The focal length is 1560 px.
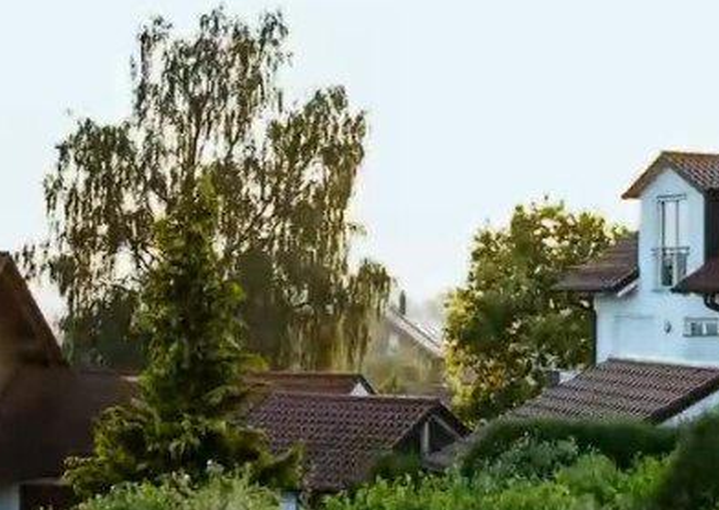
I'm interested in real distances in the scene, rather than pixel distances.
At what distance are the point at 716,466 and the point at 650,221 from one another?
19429mm

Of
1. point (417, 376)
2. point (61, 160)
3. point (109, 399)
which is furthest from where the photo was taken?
point (417, 376)

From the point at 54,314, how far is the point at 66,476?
1325 centimetres

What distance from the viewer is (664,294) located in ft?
87.8

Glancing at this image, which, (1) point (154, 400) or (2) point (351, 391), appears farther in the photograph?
(2) point (351, 391)

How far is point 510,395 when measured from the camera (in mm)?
30566

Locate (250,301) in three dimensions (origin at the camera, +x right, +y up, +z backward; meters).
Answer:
(-2.15, -0.92, -30.74)

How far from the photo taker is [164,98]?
31.8 m

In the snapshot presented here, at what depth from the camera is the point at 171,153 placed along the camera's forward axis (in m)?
31.7

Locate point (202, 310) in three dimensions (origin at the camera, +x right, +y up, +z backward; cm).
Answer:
(-178, -64, -1770)

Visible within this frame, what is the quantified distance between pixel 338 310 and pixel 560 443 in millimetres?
15383

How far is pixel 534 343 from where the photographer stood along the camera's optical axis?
30.2 m

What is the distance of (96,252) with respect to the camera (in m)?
30.9

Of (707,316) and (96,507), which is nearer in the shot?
(96,507)

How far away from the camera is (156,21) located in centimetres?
3216

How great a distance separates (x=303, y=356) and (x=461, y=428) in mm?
8077

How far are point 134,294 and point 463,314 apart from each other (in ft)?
21.4

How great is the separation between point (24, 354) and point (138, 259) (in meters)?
6.59

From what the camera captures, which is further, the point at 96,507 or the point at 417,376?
the point at 417,376

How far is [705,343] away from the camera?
1024 inches

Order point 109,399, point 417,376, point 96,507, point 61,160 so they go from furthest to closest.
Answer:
point 417,376
point 61,160
point 109,399
point 96,507

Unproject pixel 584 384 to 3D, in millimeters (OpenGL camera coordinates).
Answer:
(3278, -1888, -22832)

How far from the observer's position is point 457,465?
47.9 ft
